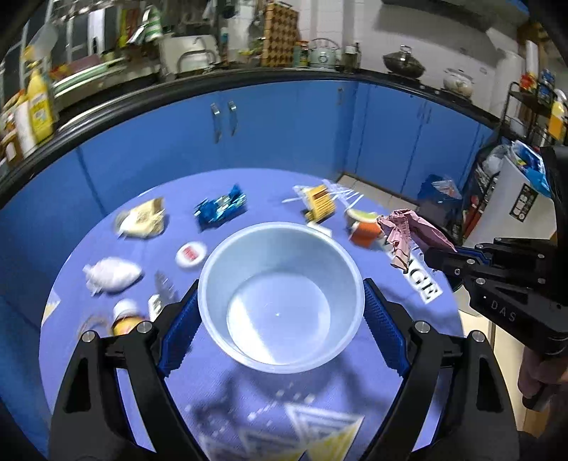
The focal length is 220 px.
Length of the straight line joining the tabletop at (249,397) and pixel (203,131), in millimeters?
552 millimeters
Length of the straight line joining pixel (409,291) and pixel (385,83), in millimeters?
1326 millimeters
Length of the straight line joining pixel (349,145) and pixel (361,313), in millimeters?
1545 millimeters
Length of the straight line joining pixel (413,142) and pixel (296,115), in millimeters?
844 millimeters
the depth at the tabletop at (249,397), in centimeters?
14.4 centimeters
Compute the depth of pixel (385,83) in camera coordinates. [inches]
39.9 inches
